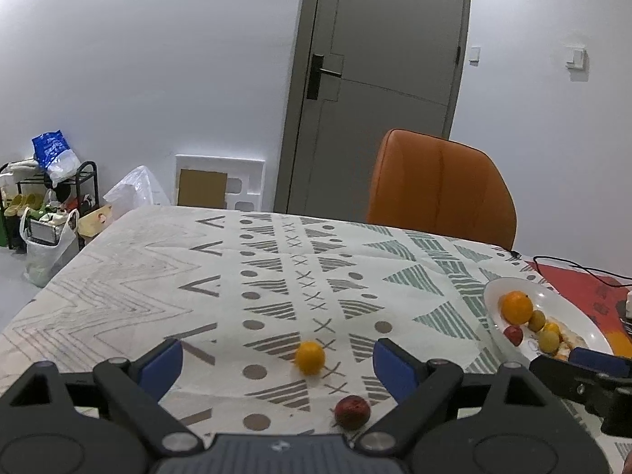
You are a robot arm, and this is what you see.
How wide does the small orange fruit seen at column 310, row 358 measure?
a. 44mm
b. 147mm
c. 81mm
d. 24mm
Answer: d. 24mm
what depth is the small orange fruit seen at column 310, row 358 at
a. 255mm
b. 514mm
c. 1036mm
Answer: a. 255mm
Which one is less deep in the scene, the patterned desk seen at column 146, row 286 or the dark red fruit seen at column 352, row 411?
a. the patterned desk
b. the dark red fruit
Answer: b. the dark red fruit
